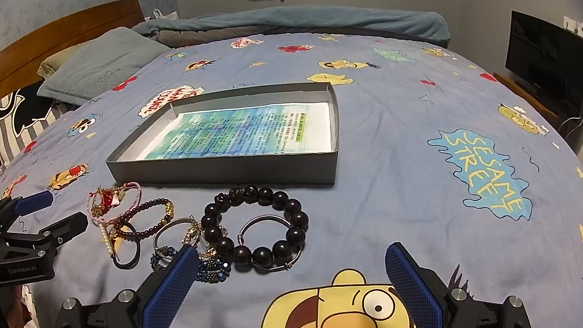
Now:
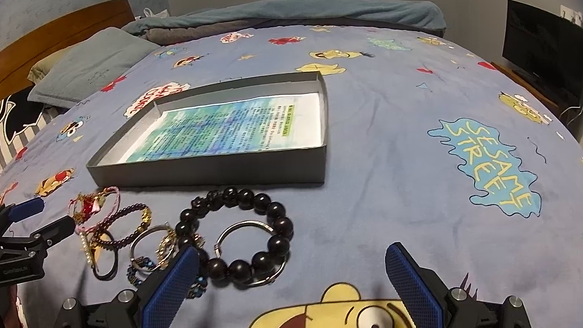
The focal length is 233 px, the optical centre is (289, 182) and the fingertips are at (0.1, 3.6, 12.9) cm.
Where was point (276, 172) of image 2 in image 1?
[291, 173]
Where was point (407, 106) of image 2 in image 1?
[409, 117]
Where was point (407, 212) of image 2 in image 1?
[405, 212]
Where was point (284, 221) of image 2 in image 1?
[300, 215]
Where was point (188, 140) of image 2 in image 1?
[207, 142]
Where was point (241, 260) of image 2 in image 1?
[264, 247]
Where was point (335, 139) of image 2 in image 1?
[343, 146]
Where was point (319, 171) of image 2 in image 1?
[330, 174]
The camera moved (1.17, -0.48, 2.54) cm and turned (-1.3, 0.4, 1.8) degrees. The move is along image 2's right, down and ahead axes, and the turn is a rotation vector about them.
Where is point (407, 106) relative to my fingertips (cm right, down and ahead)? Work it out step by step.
Match in image 1: (409, 117)
Lens distortion: too large to triangulate
Depth by eye ≈ 28.1 cm
Right of the camera ≈ 16.3 cm
Down from the camera ≈ -10.6 cm
Offset = (right, down, depth) - fingertips = (16.3, -10.6, 28.1) - (0.1, 3.6, 12.9) = (16.2, -14.2, 15.2) cm
Would closing now pinch that exact spot? no
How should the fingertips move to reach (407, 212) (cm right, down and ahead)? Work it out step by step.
Match in image 1: (405, 212)
Lens distortion: too large to triangulate
Depth by eye ≈ 16.2 cm
Right of the camera ≈ 9.0 cm
Down from the camera ≈ 2.3 cm
Offset = (right, down, depth) - fingertips = (9.0, 2.3, 16.2) - (0.1, 3.6, 12.9) = (8.9, -1.3, 3.3) cm
Would closing now pinch that exact spot? no
